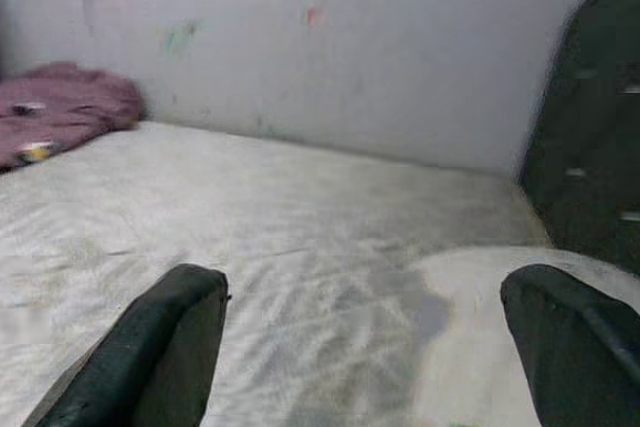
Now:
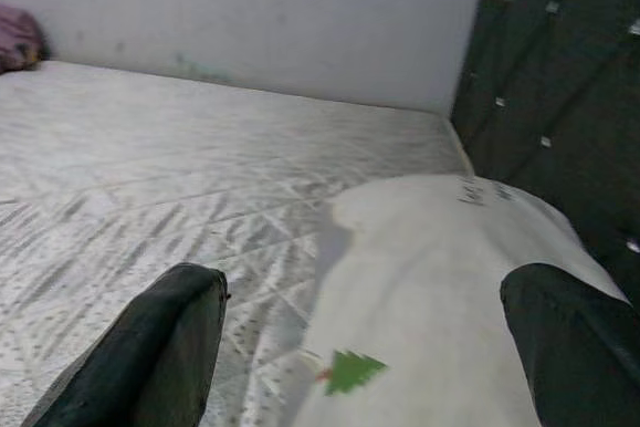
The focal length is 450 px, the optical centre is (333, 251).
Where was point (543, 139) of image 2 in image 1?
[632, 214]
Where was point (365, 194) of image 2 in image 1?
[457, 263]
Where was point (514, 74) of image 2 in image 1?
[594, 147]
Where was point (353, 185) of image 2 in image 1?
[432, 249]
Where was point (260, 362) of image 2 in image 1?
[359, 424]
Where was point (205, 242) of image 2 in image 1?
[296, 301]
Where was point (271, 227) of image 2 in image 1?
[357, 288]
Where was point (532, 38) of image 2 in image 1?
[614, 114]
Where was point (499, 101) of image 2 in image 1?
[577, 171]
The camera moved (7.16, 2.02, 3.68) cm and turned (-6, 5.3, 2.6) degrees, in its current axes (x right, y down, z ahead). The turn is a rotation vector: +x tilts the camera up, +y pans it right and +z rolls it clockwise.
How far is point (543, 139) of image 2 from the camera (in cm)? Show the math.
Match in image 1: (632, 214)
Lens distortion: small
Corrected for the turn = (632, 214) rotated by (6, -5.3, -2.6) degrees = (576, 157)
Parallax in x = 576 - 543 = 33 px
Pixels from centre = 576 - 333 = 243 px
Depth = (focal length · move right - pixels from centre · move ahead) / parallax = (450 · 7.16 - 243 · 3.68) / 33 = (3222 - 894.24) / 33 = 2327.76 / 33 = 70.5 cm
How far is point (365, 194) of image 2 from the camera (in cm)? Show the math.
Match in image 1: (457, 263)
Lens distortion: small
Corrected for the turn = (457, 263) rotated by (6, -5.3, -2.6) degrees = (413, 211)
Parallax in x = 413 - 365 = 48 px
Pixels from centre = 413 - 333 = 80 px
Depth = (focal length · move right - pixels from centre · move ahead) / parallax = (450 · 7.16 - 80 · 3.68) / 48 = (3222 - 294.4) / 48 = 2927.6 / 48 = 61.0 cm
